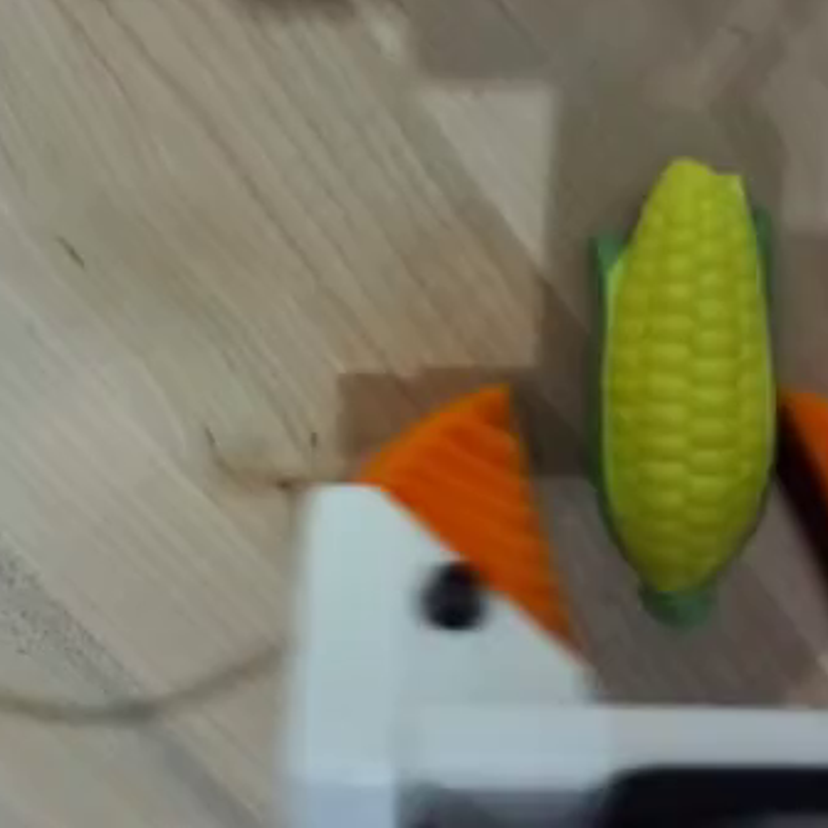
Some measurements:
<question>What distance is the corn @ (x=688, y=384) from the camera at? Tell me briefly.</question>
<answer>Roughly 16.7 cm from the viewpoint.</answer>
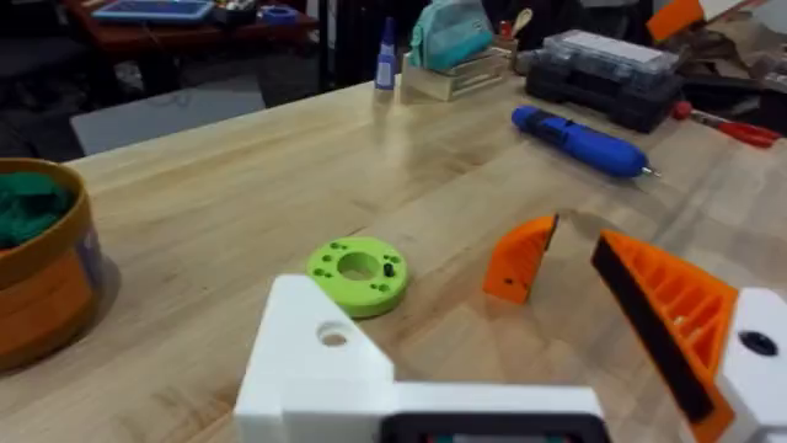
<question>What distance is the wedge @ (x=519, y=257) from the camera at? Tell me briefly.</question>
<answer>Roughly 38.0 cm from the viewpoint.</answer>
